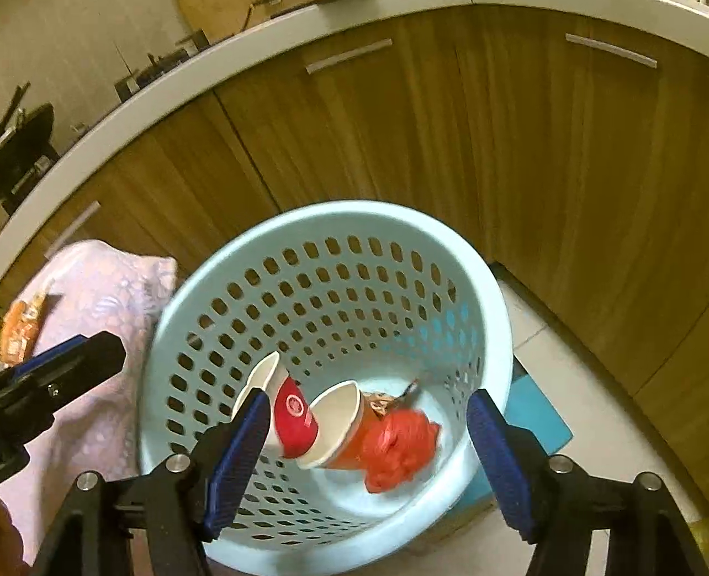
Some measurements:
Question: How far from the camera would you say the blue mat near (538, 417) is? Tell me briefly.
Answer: Seen from the camera, the blue mat near (538, 417) lies at a depth of 35 centimeters.

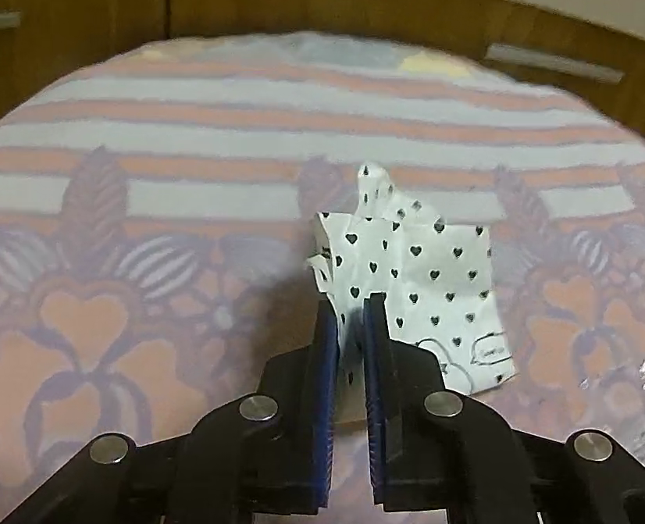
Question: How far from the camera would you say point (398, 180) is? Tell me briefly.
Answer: Seen from the camera, point (398, 180) lies at a depth of 22 centimeters.

